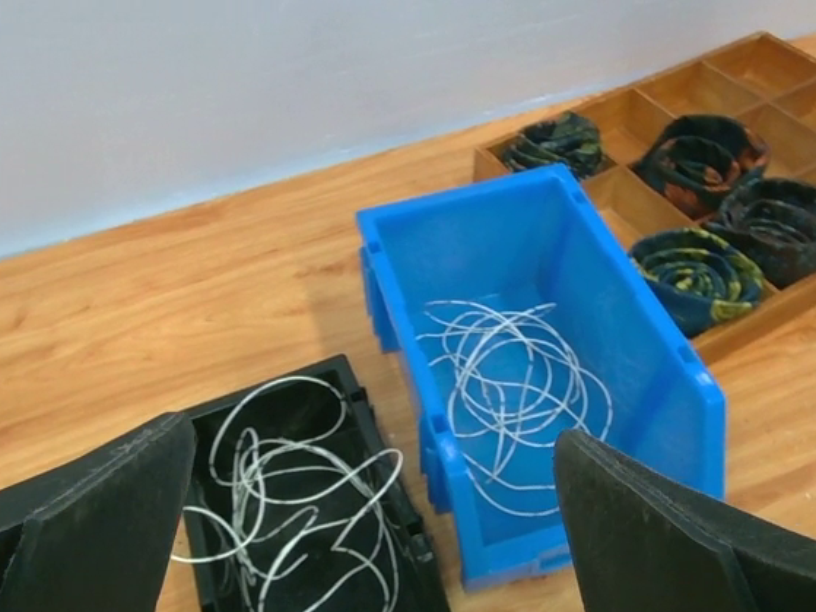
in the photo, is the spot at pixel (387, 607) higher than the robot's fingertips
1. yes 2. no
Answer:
2
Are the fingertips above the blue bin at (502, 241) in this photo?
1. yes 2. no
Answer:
2
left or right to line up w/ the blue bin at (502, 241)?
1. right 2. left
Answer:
1
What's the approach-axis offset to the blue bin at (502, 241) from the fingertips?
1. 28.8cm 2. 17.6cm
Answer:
1
